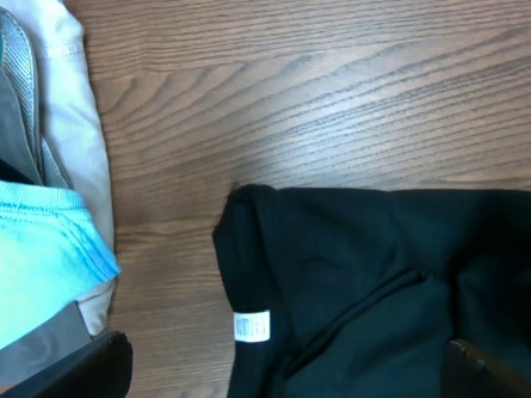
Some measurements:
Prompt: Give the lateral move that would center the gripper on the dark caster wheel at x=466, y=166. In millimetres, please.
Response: Not in this picture

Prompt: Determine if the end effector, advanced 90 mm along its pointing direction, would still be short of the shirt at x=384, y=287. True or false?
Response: True

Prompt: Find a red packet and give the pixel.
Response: Not in this picture

